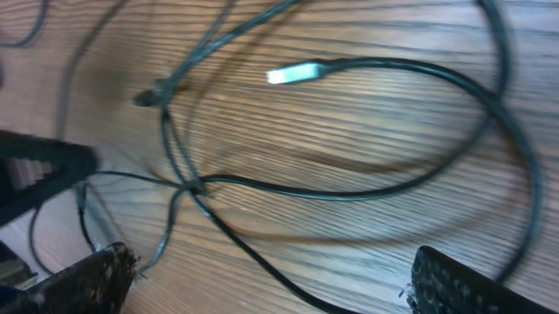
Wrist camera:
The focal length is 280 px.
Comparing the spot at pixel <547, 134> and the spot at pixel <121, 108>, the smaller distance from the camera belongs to the spot at pixel <547, 134>.
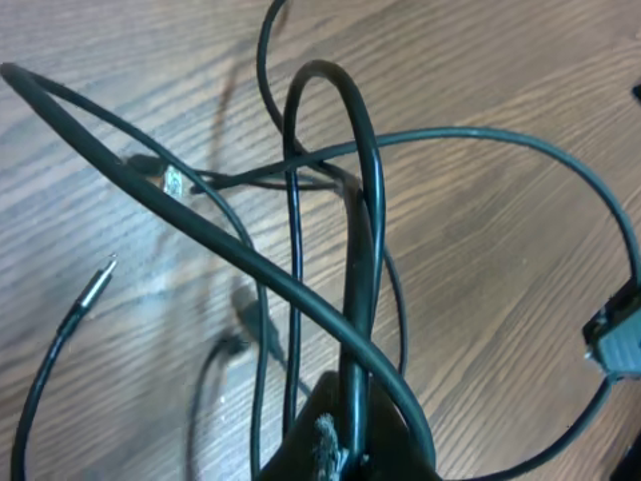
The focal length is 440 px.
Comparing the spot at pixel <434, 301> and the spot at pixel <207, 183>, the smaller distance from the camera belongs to the spot at pixel <207, 183>.
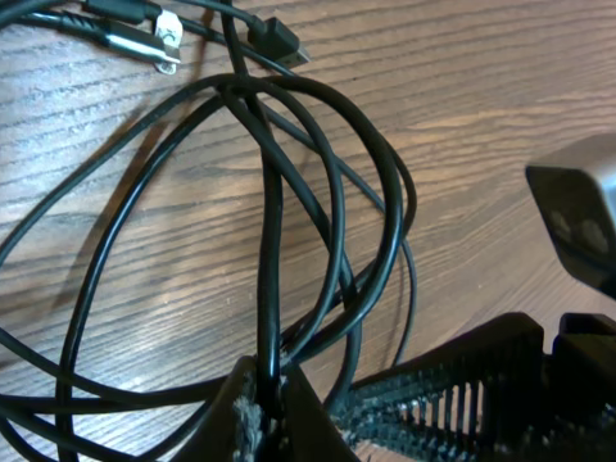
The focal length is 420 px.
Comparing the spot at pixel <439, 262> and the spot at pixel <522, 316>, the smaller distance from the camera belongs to the spot at pixel <522, 316>.
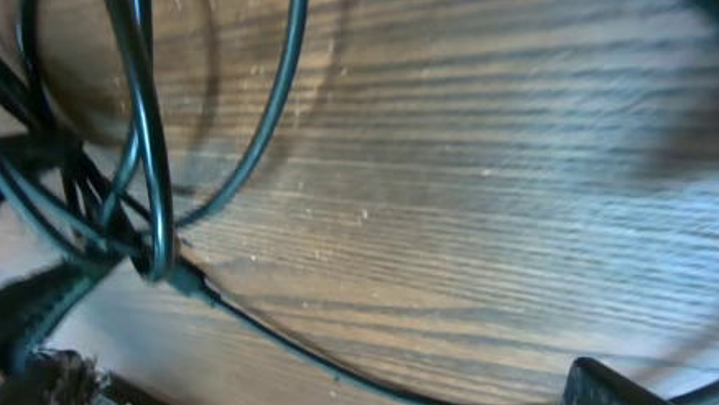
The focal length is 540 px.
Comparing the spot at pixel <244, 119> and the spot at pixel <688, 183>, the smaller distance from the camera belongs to the spot at pixel <688, 183>.
